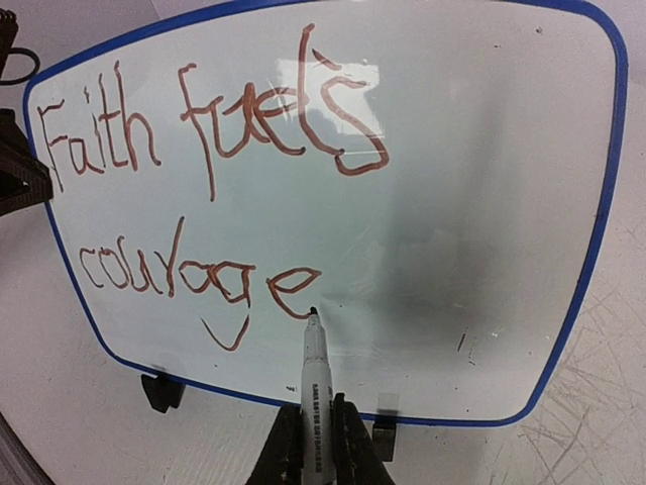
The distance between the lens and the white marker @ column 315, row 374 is 11 cm.
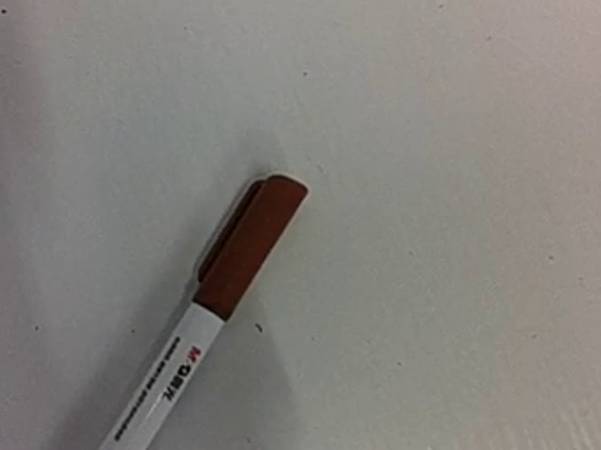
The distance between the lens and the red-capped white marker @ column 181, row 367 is 15 cm.
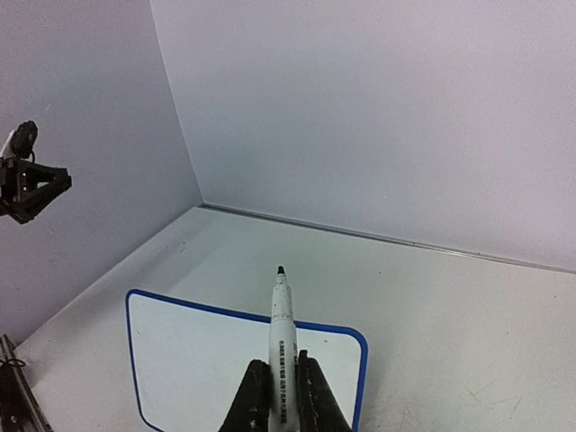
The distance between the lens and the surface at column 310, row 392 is 7 cm.
